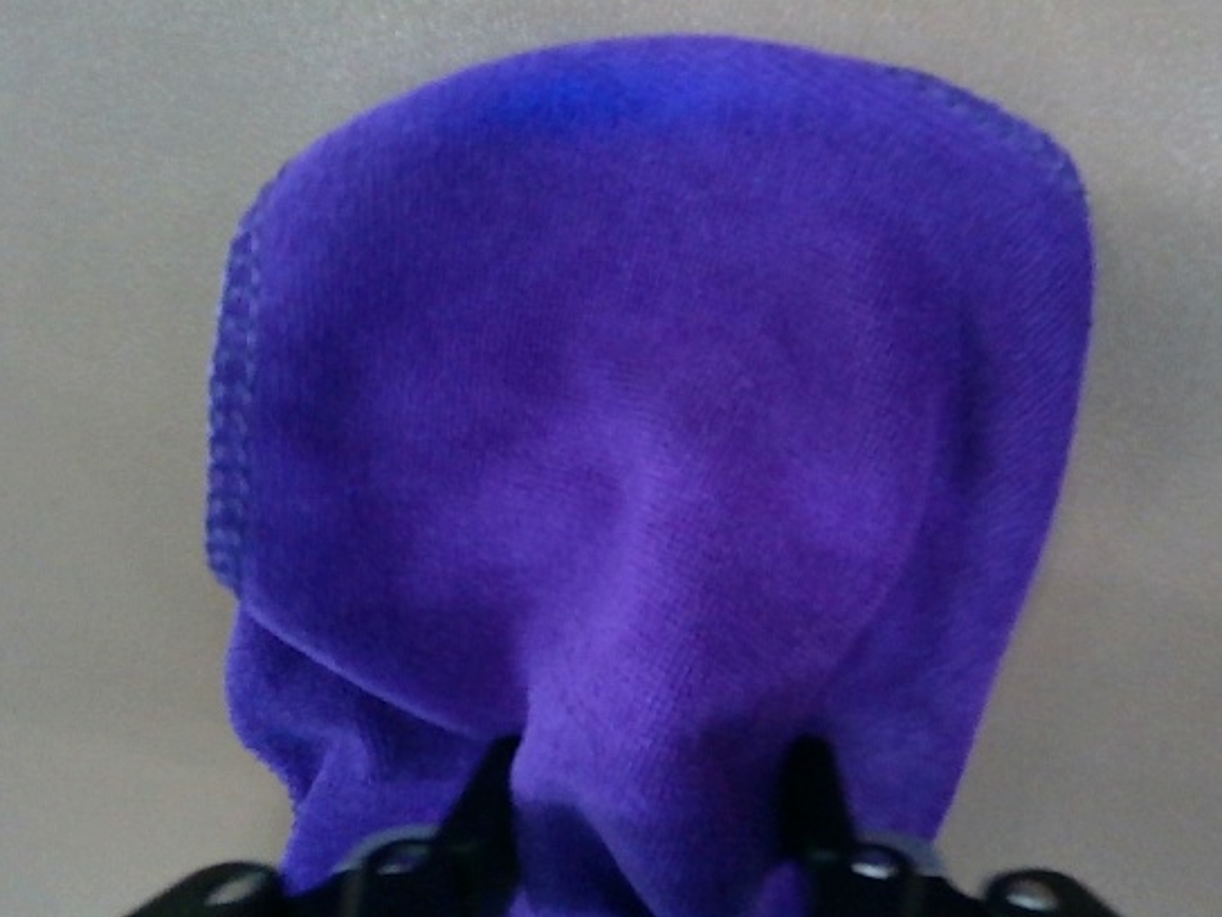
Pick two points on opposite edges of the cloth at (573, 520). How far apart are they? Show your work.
Actual size ≈ 12.6 cm
Edge pixels: (209, 514), (1045, 530)
Size in the image = √((1045 - 209)² + (530 - 514)²) = 836 px
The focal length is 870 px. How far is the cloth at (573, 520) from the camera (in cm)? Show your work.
Depth = focal length · actual size / size in the image = 870 · 12.6 / 836 = 13.1 cm
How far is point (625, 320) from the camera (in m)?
0.125
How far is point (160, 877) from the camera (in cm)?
19.0
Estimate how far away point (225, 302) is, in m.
0.120
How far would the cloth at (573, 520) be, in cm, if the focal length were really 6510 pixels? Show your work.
Depth = focal length · actual size / size in the image = 6510 · 12.6 / 836 = 98.1 cm
